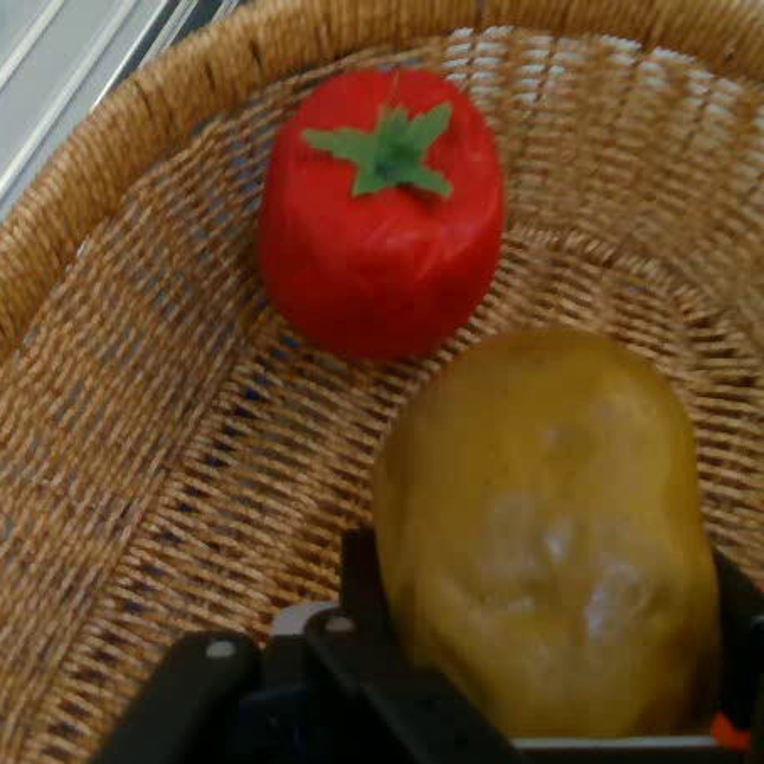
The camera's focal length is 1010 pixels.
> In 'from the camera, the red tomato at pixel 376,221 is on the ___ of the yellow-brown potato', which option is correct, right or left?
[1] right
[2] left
[2]
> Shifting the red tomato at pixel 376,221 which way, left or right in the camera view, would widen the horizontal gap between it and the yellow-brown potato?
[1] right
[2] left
[2]
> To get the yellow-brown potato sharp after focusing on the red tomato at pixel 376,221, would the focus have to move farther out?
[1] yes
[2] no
[2]
